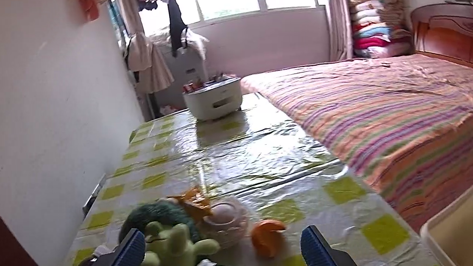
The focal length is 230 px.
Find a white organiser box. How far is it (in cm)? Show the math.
Position in the image: (214, 98)
Edges: (189, 110), (241, 92)
Size in pixels = sqrt((241 - 189)^2 + (110 - 92)^2) = 55 px
True size ≈ 19.8 cm
Distance from the camera = focal length * true size / size in pixels = 230 * 19.8 / 55 = 82.8 cm
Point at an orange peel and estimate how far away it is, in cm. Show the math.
Position in the image: (267, 238)
Edges: (264, 258), (270, 219)
Size in pixels = sqrt((270 - 264)^2 + (258 - 219)^2) = 39 px
True size ≈ 4.7 cm
Distance from the camera = focal length * true size / size in pixels = 230 * 4.7 / 39 = 27.7 cm
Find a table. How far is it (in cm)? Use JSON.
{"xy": [261, 156], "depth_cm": 49.9}
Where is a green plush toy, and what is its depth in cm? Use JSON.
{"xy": [170, 247], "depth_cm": 18.5}
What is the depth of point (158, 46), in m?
1.814
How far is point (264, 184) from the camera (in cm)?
40.8
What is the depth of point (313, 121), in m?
0.634
